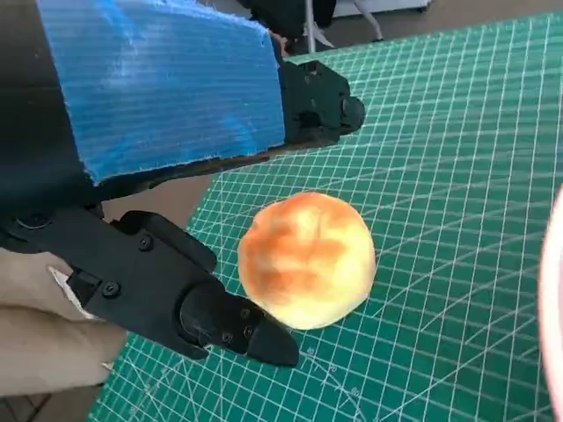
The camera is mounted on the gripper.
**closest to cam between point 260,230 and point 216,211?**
point 260,230

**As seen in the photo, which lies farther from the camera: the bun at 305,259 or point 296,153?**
point 296,153

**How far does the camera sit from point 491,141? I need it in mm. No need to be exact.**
202 mm

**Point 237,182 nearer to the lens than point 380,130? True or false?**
false

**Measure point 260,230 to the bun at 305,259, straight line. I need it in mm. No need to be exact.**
35 mm

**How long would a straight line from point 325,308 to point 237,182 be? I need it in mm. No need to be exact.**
152 mm

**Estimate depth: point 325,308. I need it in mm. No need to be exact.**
166 mm

